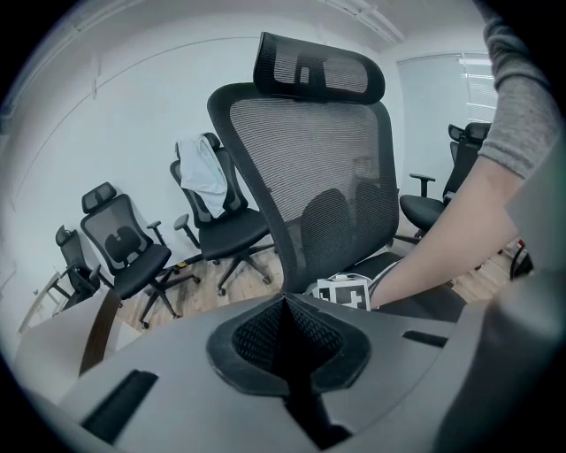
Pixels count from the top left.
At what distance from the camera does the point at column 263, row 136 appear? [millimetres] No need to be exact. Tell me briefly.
229 mm from the camera.
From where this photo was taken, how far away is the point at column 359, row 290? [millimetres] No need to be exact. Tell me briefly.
176 mm or so.
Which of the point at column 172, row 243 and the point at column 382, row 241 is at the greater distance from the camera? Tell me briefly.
The point at column 172, row 243 is the farther one.
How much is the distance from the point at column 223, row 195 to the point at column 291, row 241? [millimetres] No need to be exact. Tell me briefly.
Just about 918 mm.
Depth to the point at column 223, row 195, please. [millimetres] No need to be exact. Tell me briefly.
Somewhere near 995 mm.
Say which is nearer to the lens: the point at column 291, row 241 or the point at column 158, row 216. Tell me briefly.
The point at column 291, row 241 is nearer.
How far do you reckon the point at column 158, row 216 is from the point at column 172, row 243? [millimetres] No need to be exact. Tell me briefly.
Roughly 312 mm in a straight line.
